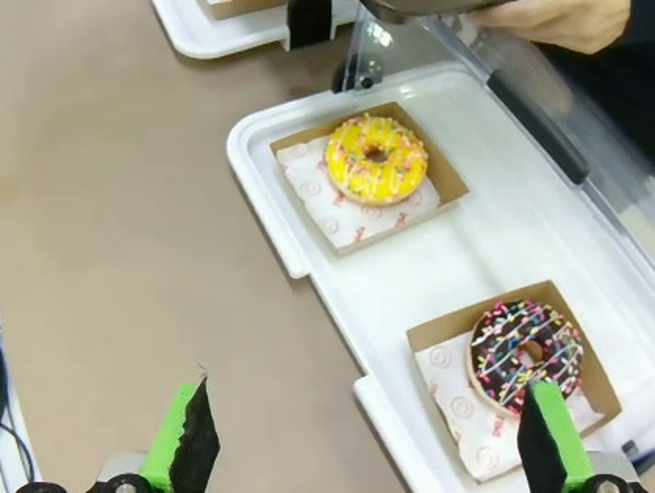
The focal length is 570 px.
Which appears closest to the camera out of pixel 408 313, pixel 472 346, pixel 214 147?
pixel 472 346

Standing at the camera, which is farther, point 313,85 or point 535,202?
point 313,85

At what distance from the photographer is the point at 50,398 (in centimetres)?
41.2

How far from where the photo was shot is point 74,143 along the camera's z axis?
547 millimetres

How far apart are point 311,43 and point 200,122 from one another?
0.569 ft

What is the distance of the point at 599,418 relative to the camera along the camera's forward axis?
40.8cm

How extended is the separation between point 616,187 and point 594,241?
219mm

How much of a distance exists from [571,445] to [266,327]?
0.369 metres

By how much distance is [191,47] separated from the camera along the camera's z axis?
594 millimetres

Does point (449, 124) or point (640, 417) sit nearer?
point (640, 417)

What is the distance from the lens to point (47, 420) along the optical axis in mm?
403

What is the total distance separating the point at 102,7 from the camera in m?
0.669

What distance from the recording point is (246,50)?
0.631 metres

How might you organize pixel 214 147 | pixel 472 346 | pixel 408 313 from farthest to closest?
pixel 214 147 → pixel 408 313 → pixel 472 346

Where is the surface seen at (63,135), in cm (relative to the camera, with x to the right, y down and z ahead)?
(-28.3, -11.7, 55.2)

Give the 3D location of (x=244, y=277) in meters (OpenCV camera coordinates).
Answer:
(-0.071, 0.027, 0.480)

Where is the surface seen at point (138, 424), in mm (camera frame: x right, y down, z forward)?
(-147, 138, 408)

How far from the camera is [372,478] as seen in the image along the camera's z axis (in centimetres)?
40.0

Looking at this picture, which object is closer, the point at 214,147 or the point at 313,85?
the point at 214,147

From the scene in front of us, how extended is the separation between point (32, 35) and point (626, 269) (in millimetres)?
755

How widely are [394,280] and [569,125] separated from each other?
20.6 cm

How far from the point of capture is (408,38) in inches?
26.14

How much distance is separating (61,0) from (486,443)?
2.454 ft
